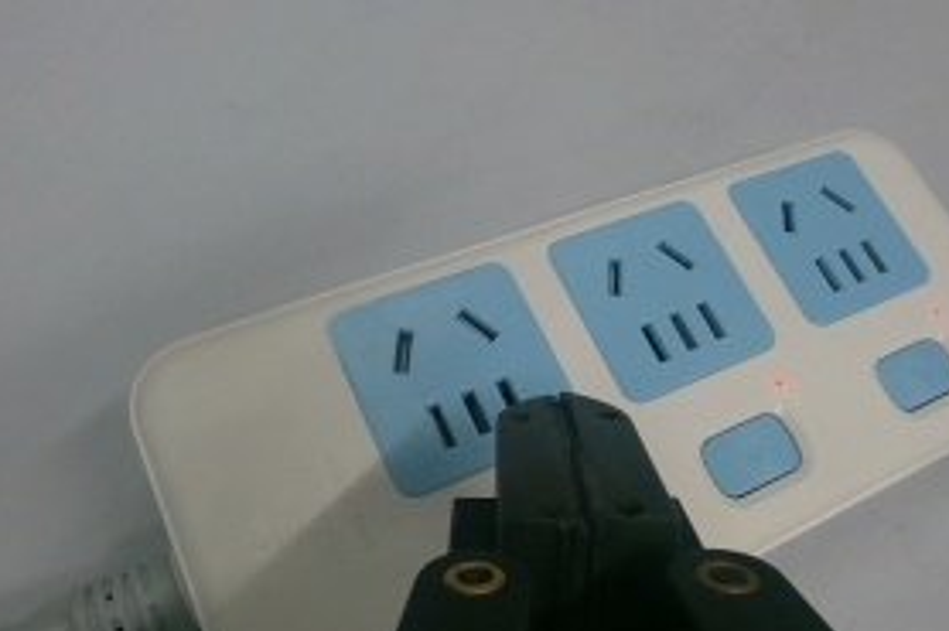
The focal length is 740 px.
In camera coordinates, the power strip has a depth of 14 cm.
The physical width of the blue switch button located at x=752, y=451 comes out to 1 cm.
